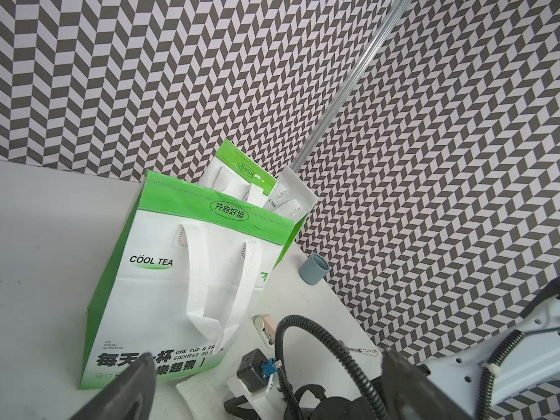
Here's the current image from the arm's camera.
Which way is the white non-woven strap handle at pixel (217,333) from the fingertips, left or right, and how far? Reply in plain English. Answer: Relative to the jaws, the side-to-side position of the white non-woven strap handle at pixel (217,333) is 5.0 centimeters to the left.
How far is the green-and-white bag at pixel (194,258) from where the fingertips are? Reply in plain English. Answer: The distance separating the green-and-white bag at pixel (194,258) from the fingertips is 17.2 centimeters.
Robot self-check: advance 30 centimeters in gripper direction; still short of the white non-woven strap handle at pixel (217,333)? Answer: No
